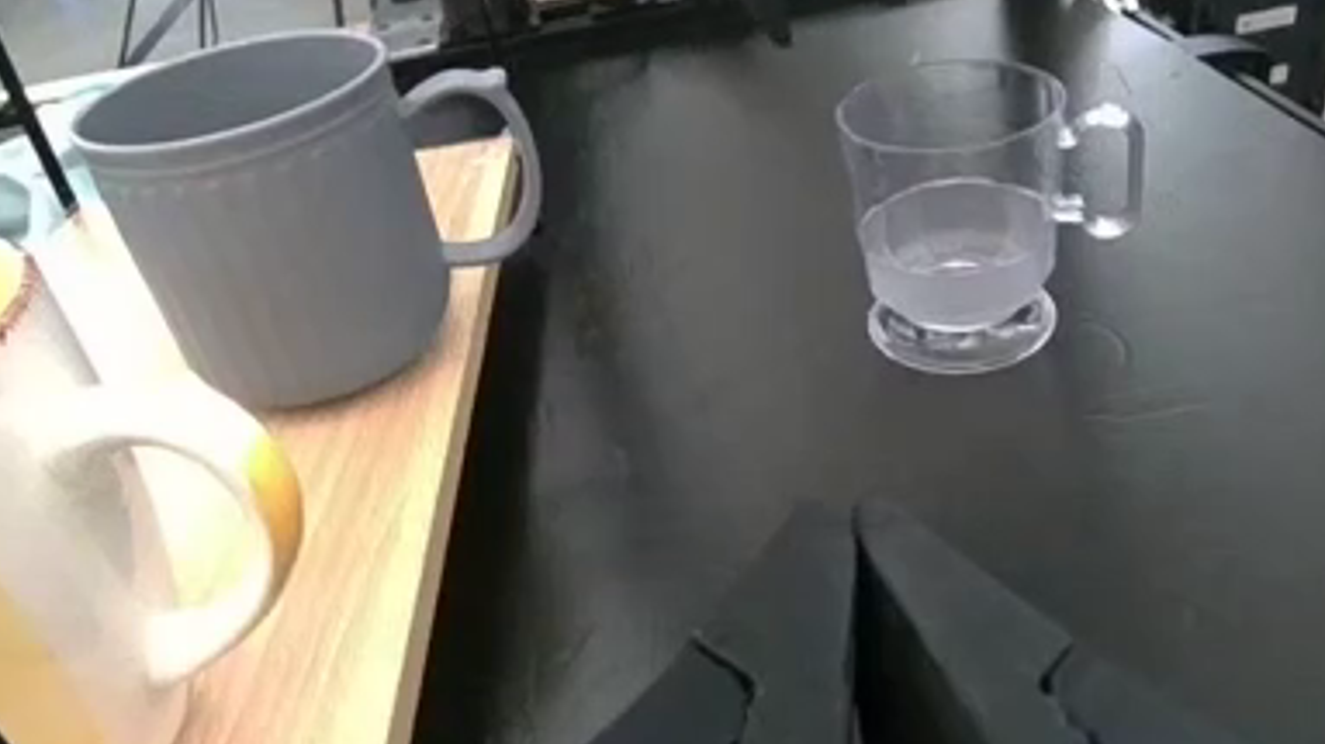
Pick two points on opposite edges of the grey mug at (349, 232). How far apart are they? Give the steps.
Real size ≈ 10.9 cm
Edges: (254, 40), (413, 359)
Size in the image = sqrt((413 - 254)^2 + (359 - 40)^2) = 356 px
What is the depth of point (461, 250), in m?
0.36
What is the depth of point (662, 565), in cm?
32.1
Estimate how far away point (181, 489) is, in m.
0.24
